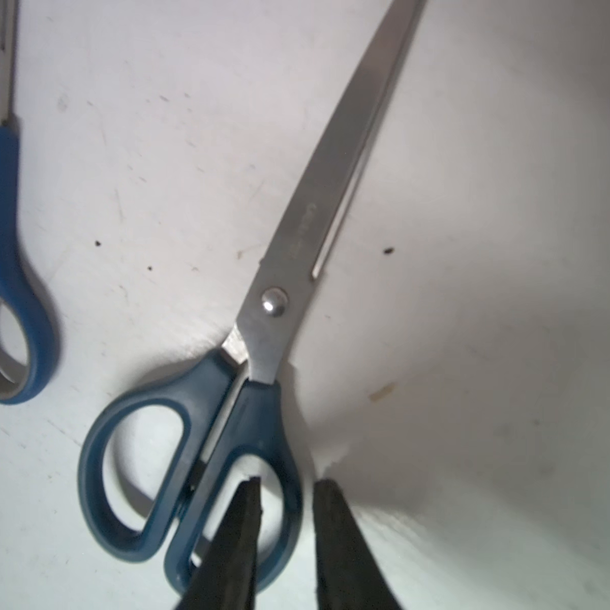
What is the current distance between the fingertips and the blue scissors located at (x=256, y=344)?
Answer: 1.6 in
